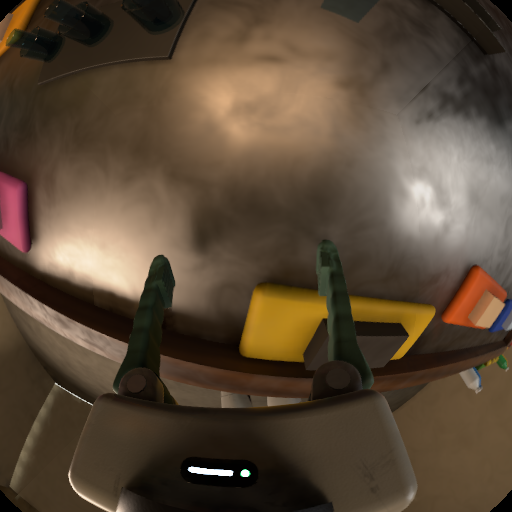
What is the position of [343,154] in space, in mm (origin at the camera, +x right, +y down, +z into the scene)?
(74, -86, 153)

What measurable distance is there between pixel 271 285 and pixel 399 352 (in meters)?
0.243

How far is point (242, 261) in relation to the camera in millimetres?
197

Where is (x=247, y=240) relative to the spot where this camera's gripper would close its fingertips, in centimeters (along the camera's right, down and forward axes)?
(0.4, -2.0, 1.2)

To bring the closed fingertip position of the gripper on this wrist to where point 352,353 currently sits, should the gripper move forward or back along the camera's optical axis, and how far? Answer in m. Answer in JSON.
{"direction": "back", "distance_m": 0.104}

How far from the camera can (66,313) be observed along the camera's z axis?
0.194 meters

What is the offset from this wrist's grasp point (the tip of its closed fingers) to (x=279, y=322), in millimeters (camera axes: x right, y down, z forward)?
(35, 61, 27)

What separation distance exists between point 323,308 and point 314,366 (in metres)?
0.071

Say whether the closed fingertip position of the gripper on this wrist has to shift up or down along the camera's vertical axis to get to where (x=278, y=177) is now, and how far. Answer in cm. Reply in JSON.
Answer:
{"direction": "up", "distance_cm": 7.1}

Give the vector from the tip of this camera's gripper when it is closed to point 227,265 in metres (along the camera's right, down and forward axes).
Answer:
(-0.016, 0.003, 0.023)

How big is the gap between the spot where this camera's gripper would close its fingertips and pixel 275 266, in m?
0.038

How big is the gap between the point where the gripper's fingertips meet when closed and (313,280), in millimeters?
79

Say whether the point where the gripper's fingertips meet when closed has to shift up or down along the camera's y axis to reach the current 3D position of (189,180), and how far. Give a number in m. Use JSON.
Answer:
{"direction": "up", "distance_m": 0.070}

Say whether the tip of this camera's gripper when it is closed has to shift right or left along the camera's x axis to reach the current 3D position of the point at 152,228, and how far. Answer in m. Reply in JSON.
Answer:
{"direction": "left", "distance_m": 0.088}

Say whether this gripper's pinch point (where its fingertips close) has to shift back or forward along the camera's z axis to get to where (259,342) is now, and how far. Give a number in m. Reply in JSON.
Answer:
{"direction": "forward", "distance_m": 0.041}

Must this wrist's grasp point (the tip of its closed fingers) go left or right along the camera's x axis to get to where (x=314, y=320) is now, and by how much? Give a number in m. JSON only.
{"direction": "right", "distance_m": 0.072}

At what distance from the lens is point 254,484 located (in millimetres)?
27

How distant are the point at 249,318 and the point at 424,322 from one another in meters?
0.247

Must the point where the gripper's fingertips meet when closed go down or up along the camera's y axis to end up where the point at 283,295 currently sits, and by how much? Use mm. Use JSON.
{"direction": "down", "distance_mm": 30}

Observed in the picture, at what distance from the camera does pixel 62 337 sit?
157.6cm
